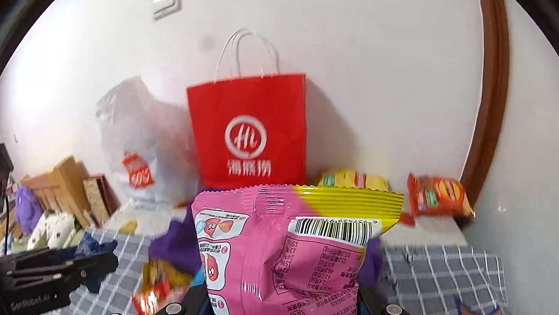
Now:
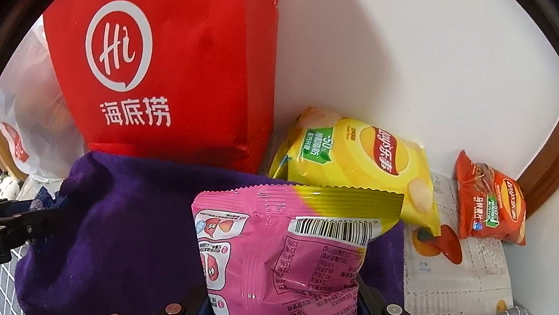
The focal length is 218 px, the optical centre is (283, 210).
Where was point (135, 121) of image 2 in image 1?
[250, 172]
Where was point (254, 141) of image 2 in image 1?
[303, 181]
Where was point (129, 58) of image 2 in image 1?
[253, 143]
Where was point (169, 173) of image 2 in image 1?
hidden
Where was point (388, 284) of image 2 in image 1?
hidden
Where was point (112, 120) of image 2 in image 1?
[233, 169]
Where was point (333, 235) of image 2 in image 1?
moved
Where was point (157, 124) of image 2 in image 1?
[262, 175]
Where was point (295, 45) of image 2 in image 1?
[314, 138]
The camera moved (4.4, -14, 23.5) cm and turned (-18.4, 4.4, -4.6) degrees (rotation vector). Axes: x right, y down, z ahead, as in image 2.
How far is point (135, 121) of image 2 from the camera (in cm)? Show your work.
Match in image 1: (250, 172)
Lens distortion: too large to triangulate
Depth by eye ≈ 15.1 cm
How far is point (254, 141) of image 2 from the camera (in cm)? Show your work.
Match in image 1: (303, 181)
Lens distortion: small
Without the rotation = (303, 181) rotated by (18.4, -4.4, 4.6) degrees = (293, 105)
Disparity in x = 293 - 254 = 39 px
Pixels from centre = 293 - 283 = 10 px
Depth = (focal length * move right - pixels from centre * move ahead) / disparity = (218 * 4.4 - 10 * 23.5) / 39 = (959.2 - 235) / 39 = 724.2 / 39 = 18.6 cm
